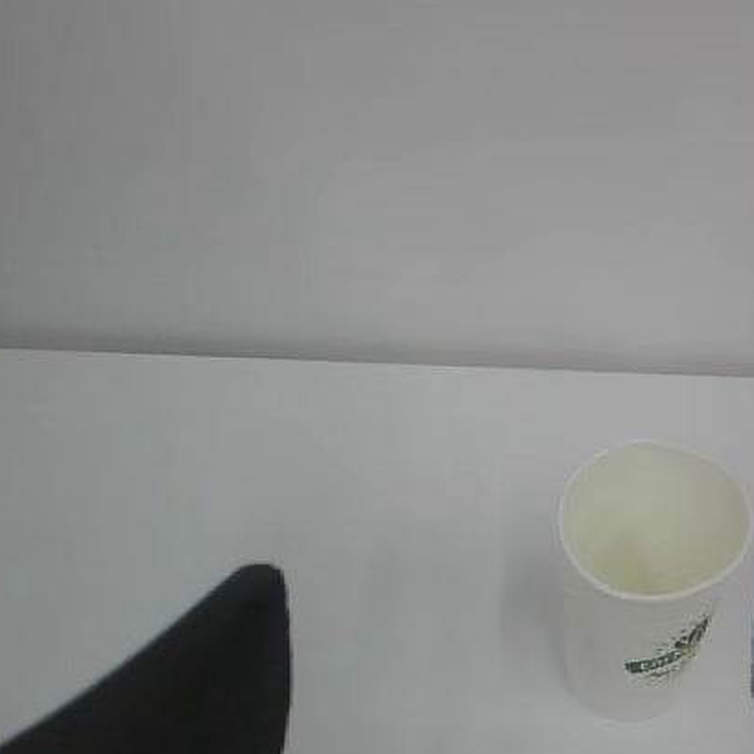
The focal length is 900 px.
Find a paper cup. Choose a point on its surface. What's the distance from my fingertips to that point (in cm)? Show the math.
Where the fingertips would meet: pixel (522, 631), depth ≈ 12.0 cm
Paper cup: pixel (655, 522), depth ≈ 44.1 cm
Forward = object depth − fingertip depth = 44.1 − 12.0 = 32.1 cm
Right of the fingertips ≈ 7.1 cm
Down from the fingertips ≈ 3.2 cm
Distance = √(forward² + right² + down²) = √(32.1² + 7.1² + 3.2²) = 33.0 cm
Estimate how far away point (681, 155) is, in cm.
53.7
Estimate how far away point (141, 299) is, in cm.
62.5
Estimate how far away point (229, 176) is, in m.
0.553
